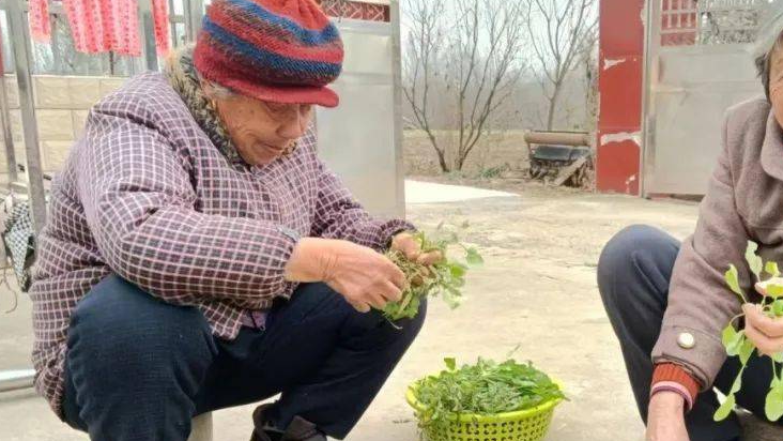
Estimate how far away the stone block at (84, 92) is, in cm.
514.8
